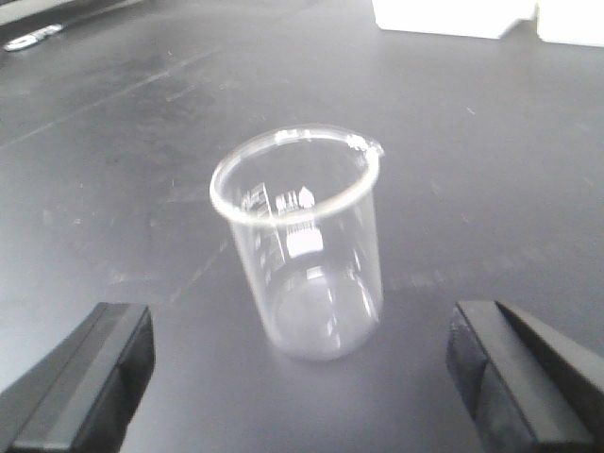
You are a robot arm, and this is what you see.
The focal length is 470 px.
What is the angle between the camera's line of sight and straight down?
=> 52°
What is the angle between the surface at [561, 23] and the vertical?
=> 6°
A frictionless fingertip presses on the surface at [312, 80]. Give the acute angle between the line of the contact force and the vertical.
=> 0°
